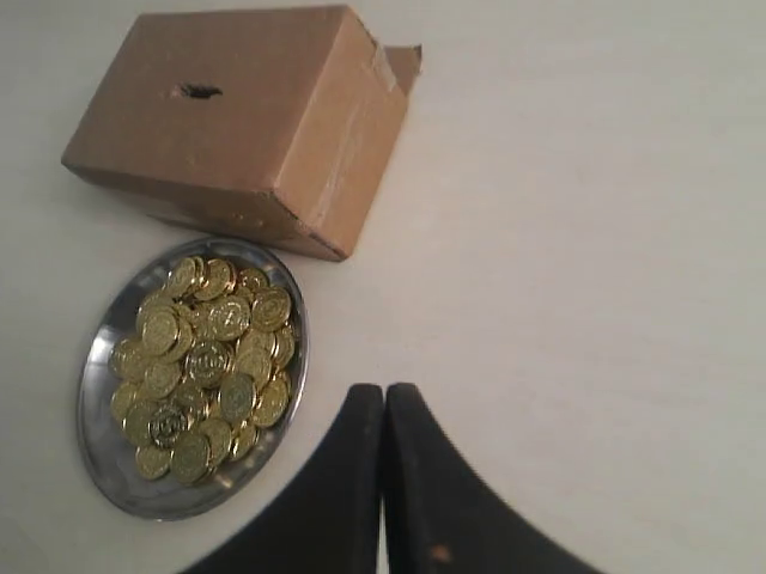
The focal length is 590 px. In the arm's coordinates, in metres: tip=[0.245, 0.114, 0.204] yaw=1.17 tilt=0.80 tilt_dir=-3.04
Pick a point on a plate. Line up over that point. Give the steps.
Plate: pixel (101, 459)
Spot straight below the gripper: (565, 452)
Gap right in the picture ≈ -0.329 m
Gap up in the picture ≈ -0.007 m
Picture right, in the arm's axes = (cos(yaw), sin(yaw)) = (cos(1.17), sin(1.17)) = (0.390, 0.921)
Picture up, in the arm's axes = (-sin(yaw), cos(yaw)) = (-0.921, 0.390)
Move = gap right · picture right + gap up · picture up = -0.329 · (0.390, 0.921) + (-0.007) · (-0.921, 0.390) = (-0.122, -0.306) m
New position = tip + move = (0.245, 0.114) + (-0.122, -0.306) = (0.123, -0.192) m
Distance to move = √((-0.122)² + (-0.306)²) = 0.329 m
Already lined up (within 0.02 m)? 0.329 ≥ 0.02, so no
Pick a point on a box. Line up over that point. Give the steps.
Box: pixel (239, 118)
Spot straight below the gripper: (565, 452)
Gap right in the picture ≈ -0.165 m
Gap up in the picture ≈ 0.195 m
Picture right, in the arm's axes = (cos(yaw), sin(yaw)) = (cos(1.17), sin(1.17)) = (0.390, 0.921)
Picture up, in the arm's axes = (-sin(yaw), cos(yaw)) = (-0.921, 0.390)
Move = gap right · picture right + gap up · picture up = -0.165 · (0.390, 0.921) + 0.195 · (-0.921, 0.390) = (-0.244, -0.076) m
New position = tip + move = (0.245, 0.114) + (-0.244, -0.076) = (0.001, 0.038) m
Distance to move = √((-0.244)² + (-0.076)²) = 0.256 m
Already lined up (within 0.02 m)? 0.256 ≥ 0.02, so no
